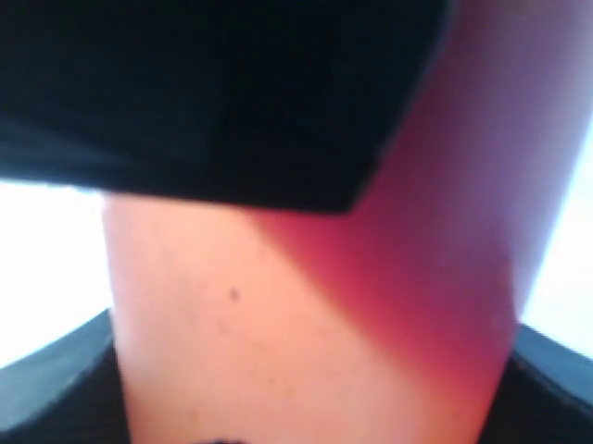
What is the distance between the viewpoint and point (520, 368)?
0.255 feet

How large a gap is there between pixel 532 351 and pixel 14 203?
0.68 meters

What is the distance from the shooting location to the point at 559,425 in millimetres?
71

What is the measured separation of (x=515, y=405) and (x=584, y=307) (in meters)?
0.25

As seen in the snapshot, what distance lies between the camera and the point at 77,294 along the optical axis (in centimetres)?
55.7

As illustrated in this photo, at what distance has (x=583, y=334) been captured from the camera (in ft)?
0.93

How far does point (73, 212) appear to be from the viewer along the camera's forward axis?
0.55m

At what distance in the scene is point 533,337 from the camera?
8.7cm

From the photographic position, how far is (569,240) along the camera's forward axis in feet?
0.93

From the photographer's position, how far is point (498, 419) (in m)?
0.08

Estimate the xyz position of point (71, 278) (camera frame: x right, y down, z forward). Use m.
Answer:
(-0.271, 0.094, 0.559)

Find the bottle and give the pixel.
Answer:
(306, 333)

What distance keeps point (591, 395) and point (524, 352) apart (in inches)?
0.49

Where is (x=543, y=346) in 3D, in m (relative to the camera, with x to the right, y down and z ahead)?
(0.045, 0.026, 0.084)
